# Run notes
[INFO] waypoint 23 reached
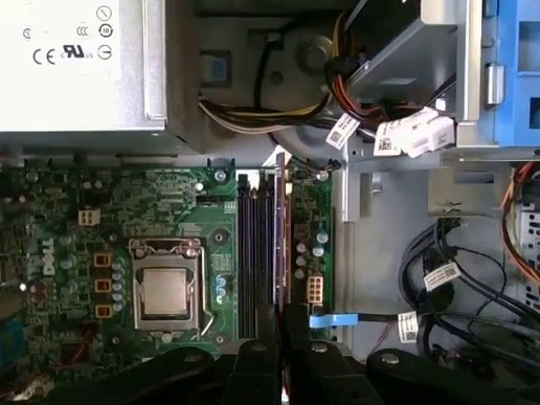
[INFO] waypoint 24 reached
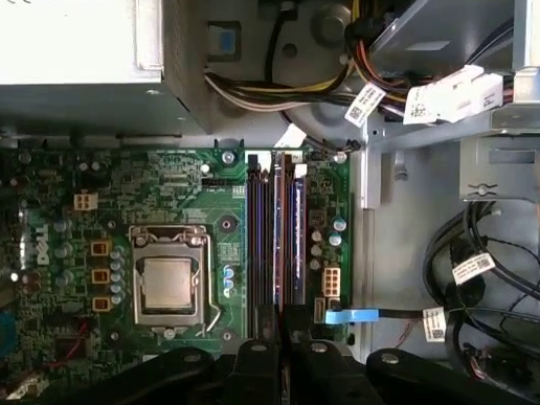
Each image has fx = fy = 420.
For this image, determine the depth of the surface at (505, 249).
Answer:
approx. 11.6 inches
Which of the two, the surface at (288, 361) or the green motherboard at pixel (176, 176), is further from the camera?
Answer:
the green motherboard at pixel (176, 176)
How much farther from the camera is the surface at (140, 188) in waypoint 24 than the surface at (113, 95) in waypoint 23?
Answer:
4.7 inches
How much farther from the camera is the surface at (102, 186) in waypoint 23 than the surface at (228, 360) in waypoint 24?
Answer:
6.4 inches
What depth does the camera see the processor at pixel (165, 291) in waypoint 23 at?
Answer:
approx. 11.3 inches
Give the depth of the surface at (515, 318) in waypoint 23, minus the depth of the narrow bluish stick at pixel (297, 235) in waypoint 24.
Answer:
2.7 inches
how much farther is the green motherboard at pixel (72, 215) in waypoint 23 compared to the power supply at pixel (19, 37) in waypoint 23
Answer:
approx. 5.6 inches
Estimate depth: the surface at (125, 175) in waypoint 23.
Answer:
approx. 11.2 inches
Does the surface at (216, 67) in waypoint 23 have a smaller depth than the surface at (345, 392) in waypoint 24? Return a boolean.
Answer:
false
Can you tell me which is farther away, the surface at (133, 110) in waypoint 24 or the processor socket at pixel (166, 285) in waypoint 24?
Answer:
the processor socket at pixel (166, 285) in waypoint 24
